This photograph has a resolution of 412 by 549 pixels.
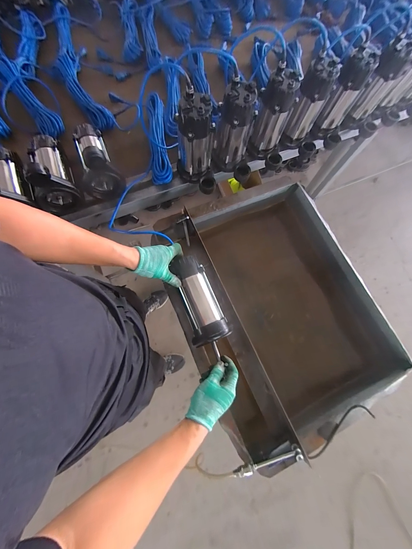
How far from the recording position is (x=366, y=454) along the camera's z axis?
1.241 m

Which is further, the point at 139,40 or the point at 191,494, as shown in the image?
the point at 191,494

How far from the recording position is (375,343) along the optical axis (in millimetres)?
666

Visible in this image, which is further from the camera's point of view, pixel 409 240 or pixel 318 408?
pixel 409 240

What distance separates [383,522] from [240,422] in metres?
1.151

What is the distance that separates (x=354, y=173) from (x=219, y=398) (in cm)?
187.9

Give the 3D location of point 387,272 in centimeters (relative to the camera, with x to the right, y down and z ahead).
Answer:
(128.6, -1.6, 148.5)

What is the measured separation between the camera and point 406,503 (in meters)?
1.057

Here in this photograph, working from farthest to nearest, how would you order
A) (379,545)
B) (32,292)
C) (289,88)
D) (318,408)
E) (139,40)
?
(379,545) → (139,40) → (318,408) → (289,88) → (32,292)

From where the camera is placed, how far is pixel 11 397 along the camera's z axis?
176 millimetres

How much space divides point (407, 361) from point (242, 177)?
0.769m

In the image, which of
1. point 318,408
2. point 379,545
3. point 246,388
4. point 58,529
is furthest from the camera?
point 379,545

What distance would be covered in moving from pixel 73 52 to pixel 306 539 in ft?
7.889

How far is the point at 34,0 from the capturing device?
2.688ft

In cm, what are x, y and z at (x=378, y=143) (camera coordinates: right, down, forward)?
(149.3, -113.4, 181.2)

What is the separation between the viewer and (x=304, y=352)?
76.8 cm

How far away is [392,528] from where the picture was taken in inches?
40.45

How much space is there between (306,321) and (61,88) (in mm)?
1262

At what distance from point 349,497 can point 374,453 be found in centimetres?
27.8

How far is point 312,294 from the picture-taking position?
0.764 meters

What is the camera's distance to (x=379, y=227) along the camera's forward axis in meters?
1.553

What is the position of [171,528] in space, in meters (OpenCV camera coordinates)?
(-0.173, 1.284, 1.056)

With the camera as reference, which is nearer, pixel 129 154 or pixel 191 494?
pixel 129 154
